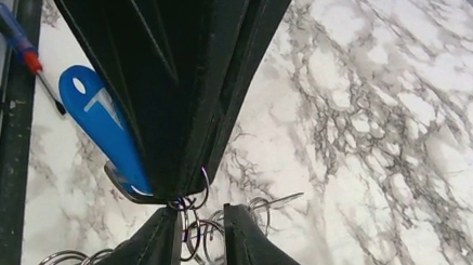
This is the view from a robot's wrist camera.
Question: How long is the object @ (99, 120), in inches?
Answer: It measures roughly 2 inches.

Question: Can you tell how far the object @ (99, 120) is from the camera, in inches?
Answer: The camera is 5 inches from the object @ (99, 120).

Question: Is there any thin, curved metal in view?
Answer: Yes, there is

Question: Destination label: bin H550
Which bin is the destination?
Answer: The destination is bin H550.

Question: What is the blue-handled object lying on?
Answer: A marbled surface

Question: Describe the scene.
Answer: A dark gripper reaches down over a white and grey marbled surface. Thin, shiny curved metal pieces lie near its tip, and a bright blue handle is partly hidden behind it. Another tool with a blue handle and some red is at the left edge.

